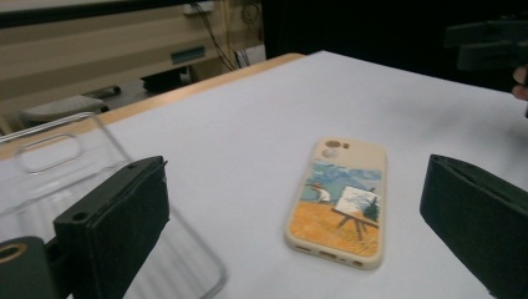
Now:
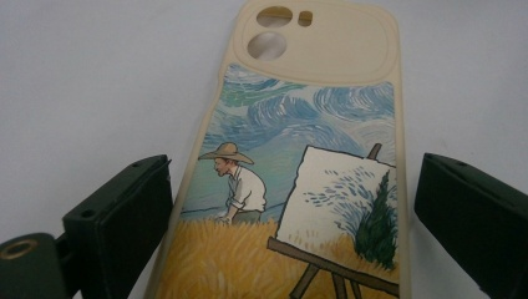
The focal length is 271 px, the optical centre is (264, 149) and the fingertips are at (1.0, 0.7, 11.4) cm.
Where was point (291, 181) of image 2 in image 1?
[340, 194]
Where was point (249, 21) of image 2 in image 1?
[322, 145]
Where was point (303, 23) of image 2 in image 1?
[345, 147]
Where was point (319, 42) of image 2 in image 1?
[352, 154]
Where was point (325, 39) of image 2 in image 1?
[354, 153]
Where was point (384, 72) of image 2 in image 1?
[378, 166]
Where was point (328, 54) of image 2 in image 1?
[355, 158]
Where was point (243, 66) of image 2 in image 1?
[320, 159]
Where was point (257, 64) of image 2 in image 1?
[326, 159]
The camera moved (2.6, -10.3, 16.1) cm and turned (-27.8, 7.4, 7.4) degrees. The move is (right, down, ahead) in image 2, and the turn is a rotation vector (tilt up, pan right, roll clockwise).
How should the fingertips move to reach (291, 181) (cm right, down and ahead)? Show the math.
Same point in image 1: (340, 194)
Lens distortion: small
Corrected for the turn = (340, 194) rotated by (27.8, -7.4, -7.4) degrees = (302, 51)
Shift in y = 51 − 181 = -130 px
Pixels from centre = 51 − 149 = -98 px
Depth = (focal length × move down − pixels from centre × move ahead) / shift = (271 × (-10.3) − (-98) × 16.1) / (-130) = (-2791.3 − (-1577.8)) / (-130) = -1213.5 / (-130) = 9.3 cm
Right of the camera = (x − centre x) × depth / focal length = (291 − 264) × 9.3 / 271 = 0.9 cm
Down from the camera = (y − centre y) × depth / focal length = (181 − 149) × 9.3 / 271 = 1.1 cm
Offset = (right, down, depth) − fingertips = (0.9, 1.1, 9.3) − (1.0, 0.7, 11.4) = (-0.1, 0.4, -2.1) cm
Is that point where the fingertips would close? yes
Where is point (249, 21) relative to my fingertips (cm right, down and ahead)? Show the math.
Same point in image 1: (322, 145)
Lens distortion: small
Corrected for the turn = (322, 145) rotated by (27.8, -7.4, -7.4) degrees = (281, -4)
Shift in x = 281 − 249 = 32 px
Pixels from centre = 281 − 264 = 17 px
Depth = (focal length × move right − pixels from centre × move ahead) / shift = (271 × 2.6 − 17 × 16.1) / 32 = (704.6 − 273.7) / 32 = 430.9 / 32 = 13.5 cm
Right of the camera = (x − centre x) × depth / focal length = (249 − 264) × 13.5 / 271 = -0.7 cm
Down from the camera = (y − centre y) × depth / focal length = (21 − 149) × 13.5 / 271 = -6.4 cm
Offset = (right, down, depth) − fingertips = (-0.7, -6.4, 13.5) − (1.0, 0.7, 11.4) = (-1.7, -7.1, 2.1) cm
Is that point where the fingertips would close? no
